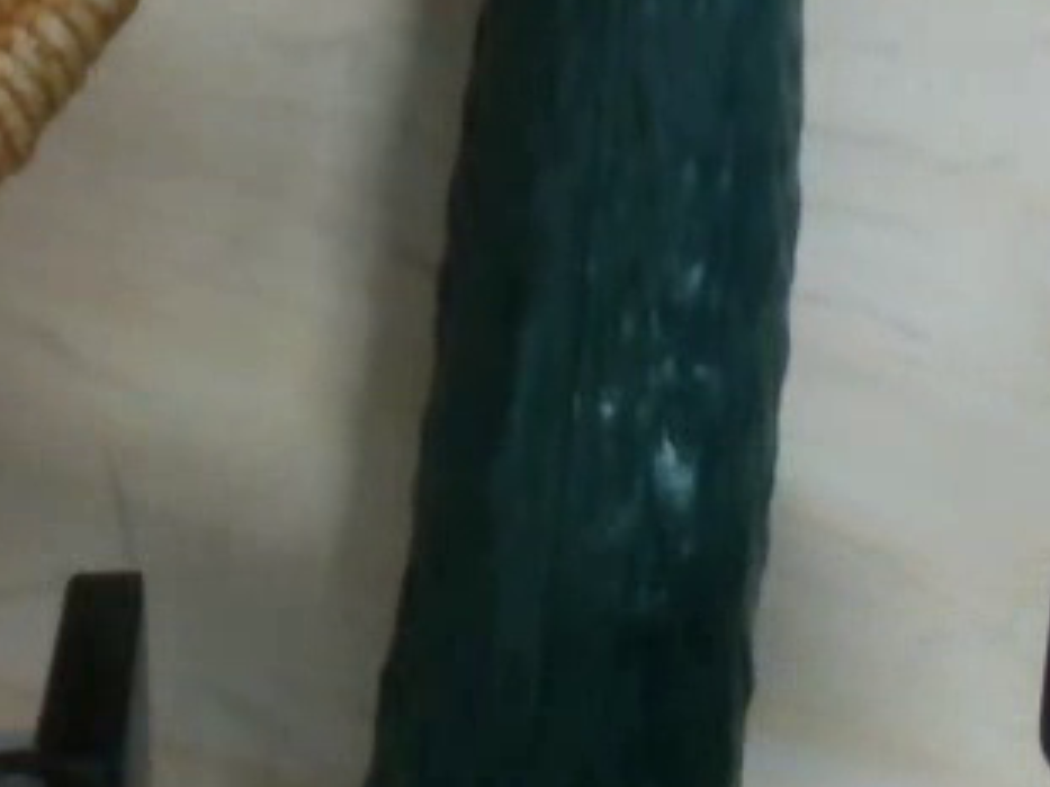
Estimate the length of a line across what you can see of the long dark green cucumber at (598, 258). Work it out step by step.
Actual span ≈ 3.8 cm
Edge pixels: (448, 236), (788, 286)
Apparent span = √((788 − 448)² + (286 − 236)²) = 344 px
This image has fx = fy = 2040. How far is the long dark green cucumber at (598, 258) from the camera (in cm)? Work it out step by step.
Distance = focal length × actual span / apparent span = 2040 × 3.8 / 344 = 22.5 cm
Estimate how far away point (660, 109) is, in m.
0.222
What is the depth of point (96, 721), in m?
0.151
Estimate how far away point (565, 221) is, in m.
0.222
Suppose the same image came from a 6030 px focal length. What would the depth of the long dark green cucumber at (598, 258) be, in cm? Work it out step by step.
Distance = focal length × actual span / apparent span = 6030 × 3.8 / 344 = 66.6 cm
